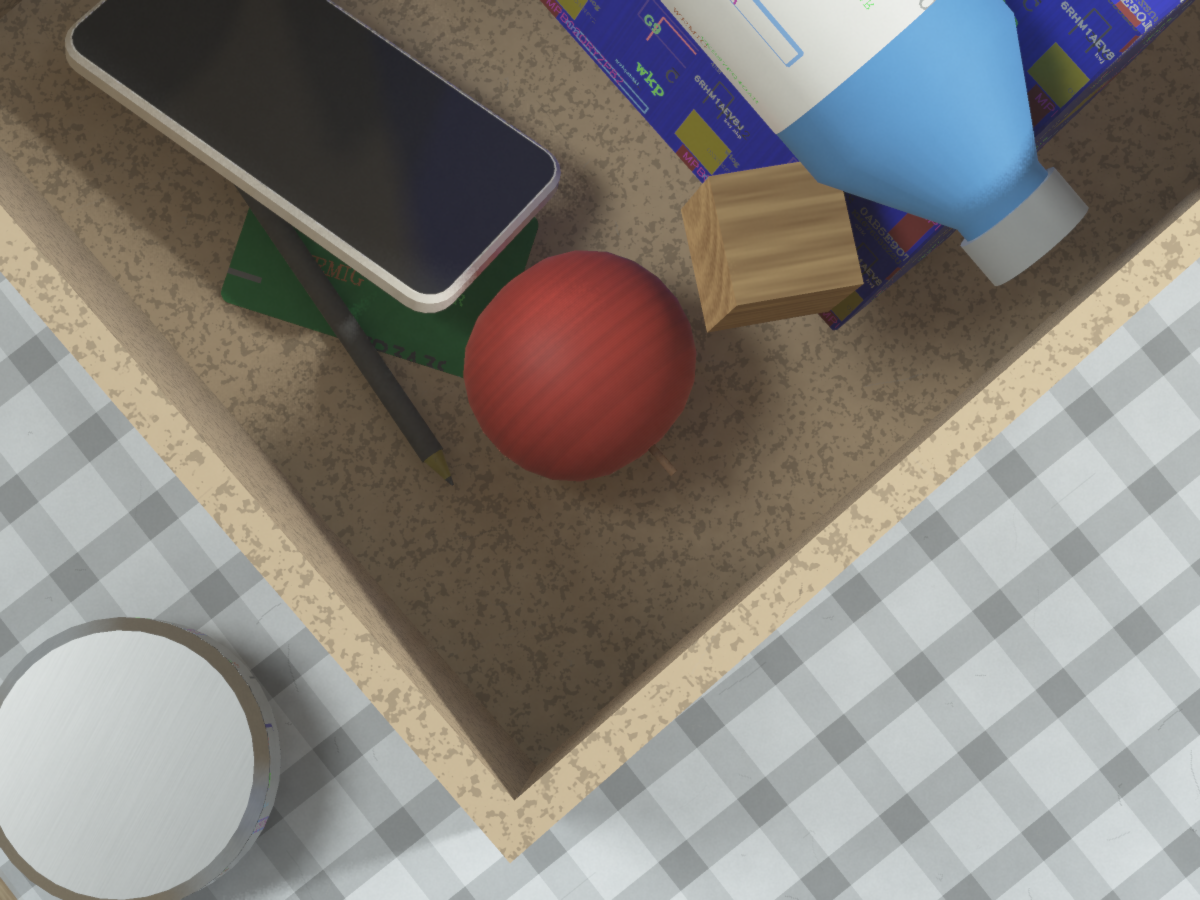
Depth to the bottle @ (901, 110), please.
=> From the viewpoint of this photo, the bottle @ (901, 110) is 61.3 cm away.
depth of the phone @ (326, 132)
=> The camera sees the phone @ (326, 132) at a depth of 76.4 cm.
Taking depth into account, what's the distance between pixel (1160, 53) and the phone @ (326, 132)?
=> Taking depth into account, pixel (1160, 53) and the phone @ (326, 132) are 25.7 cm apart.
